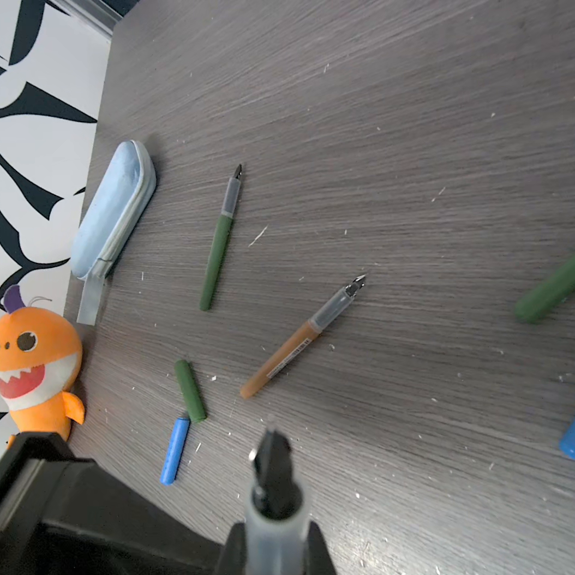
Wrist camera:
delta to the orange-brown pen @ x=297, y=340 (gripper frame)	0.4 inches right / 1.1 inches down / 6.1 inches forward
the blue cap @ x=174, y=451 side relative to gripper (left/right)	left
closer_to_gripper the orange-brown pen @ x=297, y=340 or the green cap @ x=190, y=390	the orange-brown pen
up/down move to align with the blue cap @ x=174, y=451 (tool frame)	5.9 inches down
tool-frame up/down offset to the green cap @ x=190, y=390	3.9 inches down
